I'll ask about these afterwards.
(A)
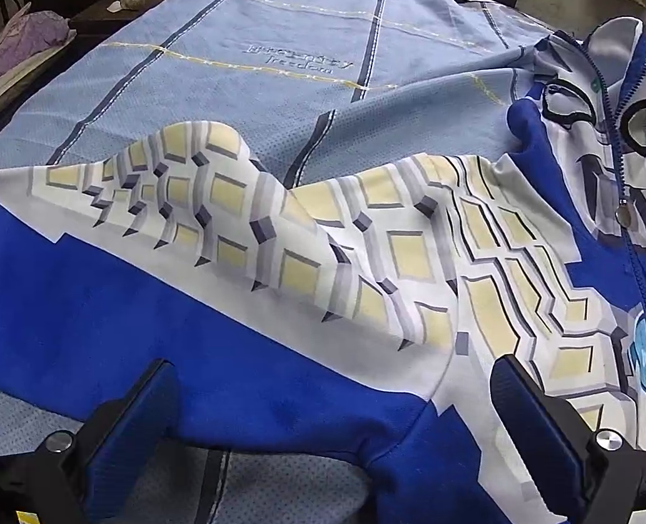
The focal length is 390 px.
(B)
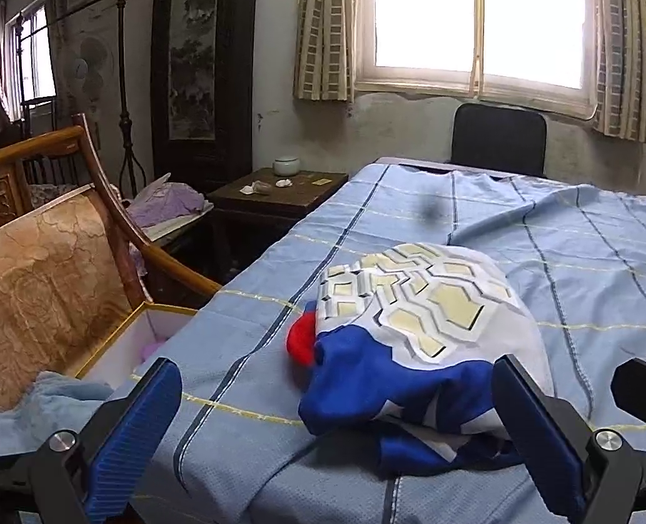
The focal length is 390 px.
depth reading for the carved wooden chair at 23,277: 575 mm
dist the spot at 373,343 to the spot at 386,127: 1632 mm
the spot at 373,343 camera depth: 277 mm
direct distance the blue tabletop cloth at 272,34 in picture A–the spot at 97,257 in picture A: 247 mm
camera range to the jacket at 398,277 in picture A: 163 mm
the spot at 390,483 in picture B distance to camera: 220 mm
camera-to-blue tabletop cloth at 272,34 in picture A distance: 291 mm
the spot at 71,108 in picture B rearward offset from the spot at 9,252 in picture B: 1863 mm
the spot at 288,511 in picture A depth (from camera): 113 mm
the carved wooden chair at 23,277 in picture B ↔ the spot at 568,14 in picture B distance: 2120 mm
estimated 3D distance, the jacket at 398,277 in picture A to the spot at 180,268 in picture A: 93 mm
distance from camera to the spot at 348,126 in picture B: 1795 mm
